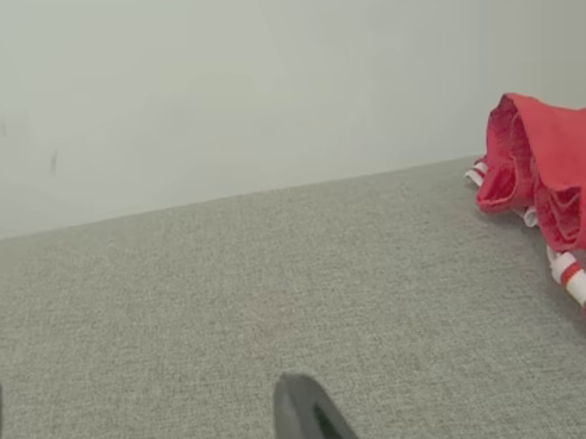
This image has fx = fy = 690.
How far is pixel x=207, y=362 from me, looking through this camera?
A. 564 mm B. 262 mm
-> B
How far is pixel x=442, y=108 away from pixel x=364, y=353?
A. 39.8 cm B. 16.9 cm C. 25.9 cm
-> A
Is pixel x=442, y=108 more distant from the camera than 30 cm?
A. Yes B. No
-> A
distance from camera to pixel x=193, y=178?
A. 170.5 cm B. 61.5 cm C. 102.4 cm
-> B
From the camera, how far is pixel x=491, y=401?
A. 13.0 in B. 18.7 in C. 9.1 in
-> C
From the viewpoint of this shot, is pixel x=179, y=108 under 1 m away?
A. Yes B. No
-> A
